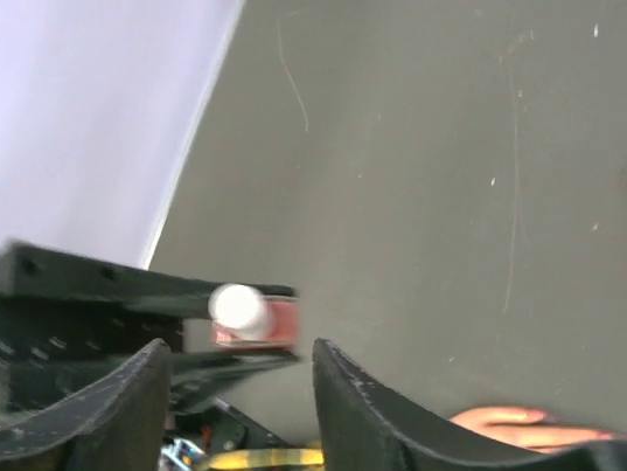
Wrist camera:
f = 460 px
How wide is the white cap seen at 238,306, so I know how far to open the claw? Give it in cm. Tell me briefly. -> The white cap seen at 238,306 is roughly 2.3cm across.
